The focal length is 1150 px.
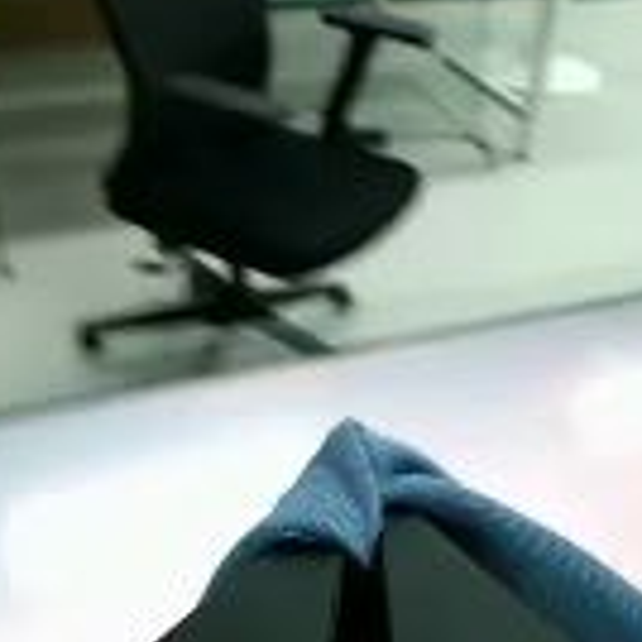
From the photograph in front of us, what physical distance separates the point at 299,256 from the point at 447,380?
418 mm

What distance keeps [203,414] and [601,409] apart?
422 millimetres

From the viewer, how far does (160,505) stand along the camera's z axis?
1050 millimetres

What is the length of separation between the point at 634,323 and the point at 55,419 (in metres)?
0.686

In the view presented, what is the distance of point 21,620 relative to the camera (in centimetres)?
92.4

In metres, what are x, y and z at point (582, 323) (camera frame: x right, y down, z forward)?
(0.312, 0.003, 1.369)

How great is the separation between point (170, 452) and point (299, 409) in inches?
5.87

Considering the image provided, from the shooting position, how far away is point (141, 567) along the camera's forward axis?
98.2 cm

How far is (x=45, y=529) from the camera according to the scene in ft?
3.334

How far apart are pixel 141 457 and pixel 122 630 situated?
0.728ft

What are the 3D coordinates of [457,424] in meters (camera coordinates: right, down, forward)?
(0.141, 0.106, 1.183)

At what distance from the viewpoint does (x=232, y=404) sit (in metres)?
1.191

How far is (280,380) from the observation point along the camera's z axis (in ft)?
4.047

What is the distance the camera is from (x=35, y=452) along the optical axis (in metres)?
1.105

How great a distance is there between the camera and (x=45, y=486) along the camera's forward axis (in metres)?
1.065

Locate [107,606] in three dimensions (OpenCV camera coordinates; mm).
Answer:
(-175, 234, 942)

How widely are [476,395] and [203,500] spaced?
33.6 centimetres

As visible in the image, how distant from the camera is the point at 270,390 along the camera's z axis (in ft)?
3.991
